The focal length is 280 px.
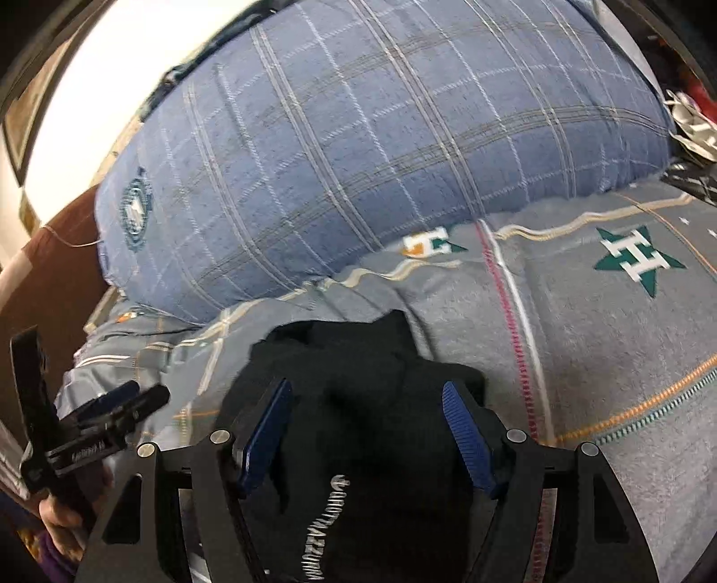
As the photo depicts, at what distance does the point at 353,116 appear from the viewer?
292 millimetres

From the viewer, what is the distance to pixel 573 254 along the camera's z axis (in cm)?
19.9

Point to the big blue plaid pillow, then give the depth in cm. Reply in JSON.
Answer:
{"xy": [381, 157], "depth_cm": 31.2}

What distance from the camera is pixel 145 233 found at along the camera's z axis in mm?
409

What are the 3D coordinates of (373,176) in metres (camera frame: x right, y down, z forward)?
(0.010, -0.170, 0.326)

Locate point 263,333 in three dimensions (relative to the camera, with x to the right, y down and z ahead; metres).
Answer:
(-0.134, 0.032, 0.345)

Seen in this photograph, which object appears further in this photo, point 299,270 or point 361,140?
point 299,270

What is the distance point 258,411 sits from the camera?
0.291ft

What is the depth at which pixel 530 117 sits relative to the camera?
24.5cm

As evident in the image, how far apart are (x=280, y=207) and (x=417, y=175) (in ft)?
0.635

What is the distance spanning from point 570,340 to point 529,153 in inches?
10.35

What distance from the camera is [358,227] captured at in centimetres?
36.6

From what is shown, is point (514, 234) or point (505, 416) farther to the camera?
point (514, 234)

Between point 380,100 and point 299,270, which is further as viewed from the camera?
point 299,270

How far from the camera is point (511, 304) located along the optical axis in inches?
7.75

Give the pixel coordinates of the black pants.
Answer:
(358, 372)

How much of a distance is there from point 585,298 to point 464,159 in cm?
22.7

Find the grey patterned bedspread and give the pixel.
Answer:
(604, 358)

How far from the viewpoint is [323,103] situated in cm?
28.7

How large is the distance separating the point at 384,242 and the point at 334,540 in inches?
13.78
